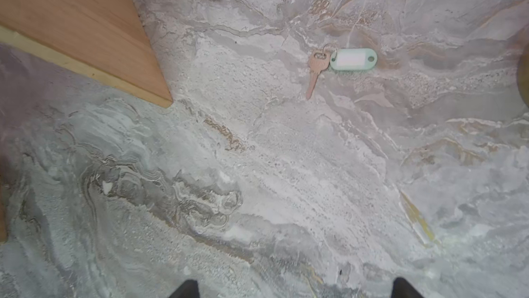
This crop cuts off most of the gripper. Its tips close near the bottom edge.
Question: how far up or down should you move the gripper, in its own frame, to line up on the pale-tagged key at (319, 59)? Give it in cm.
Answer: up 5.8 cm

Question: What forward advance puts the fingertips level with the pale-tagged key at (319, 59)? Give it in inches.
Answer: roughly 8.7 in

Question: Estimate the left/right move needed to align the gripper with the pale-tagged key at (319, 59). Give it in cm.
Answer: right 3.4 cm

